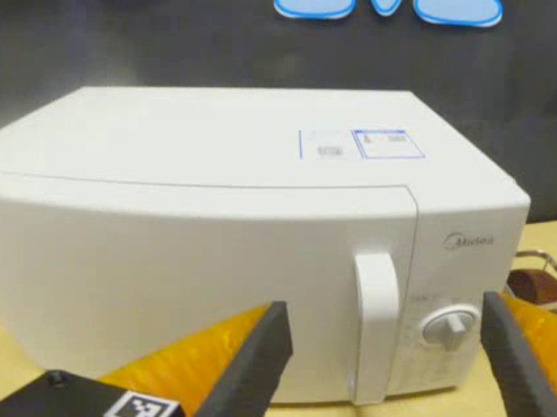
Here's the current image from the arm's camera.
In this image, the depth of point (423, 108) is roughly 39.4 cm.
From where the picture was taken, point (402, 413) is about 35.7 cm away.
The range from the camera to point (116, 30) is 52.5 cm.
